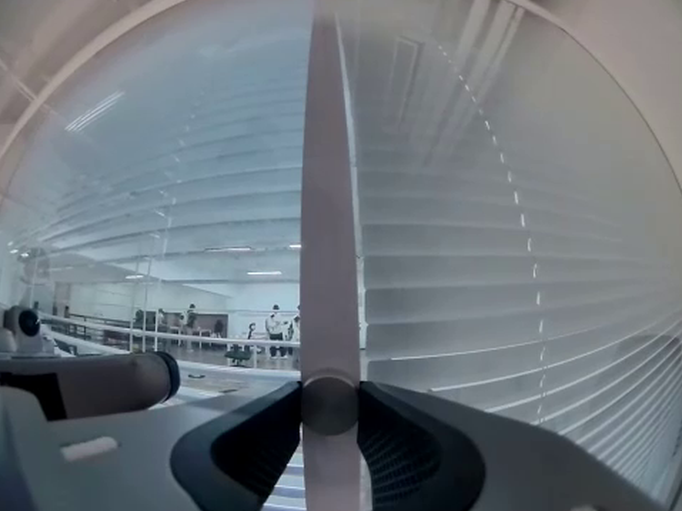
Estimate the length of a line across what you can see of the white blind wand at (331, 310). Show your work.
Physical size ≈ 2.9 cm
Opposite edges: (301, 310), (357, 310)
Size in the image = 357 − 301 = 56 px
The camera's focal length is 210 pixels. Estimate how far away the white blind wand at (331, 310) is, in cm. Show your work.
Depth = focal length × physical size ÷ size in the image = 210 × 2.9 ÷ 56 = 10.9 cm
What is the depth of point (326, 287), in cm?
11.1
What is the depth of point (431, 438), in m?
0.055
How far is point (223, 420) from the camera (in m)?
0.063
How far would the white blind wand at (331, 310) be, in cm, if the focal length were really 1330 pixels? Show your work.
Depth = focal length × physical size ÷ size in the image = 1330 × 2.9 ÷ 56 = 68.9 cm
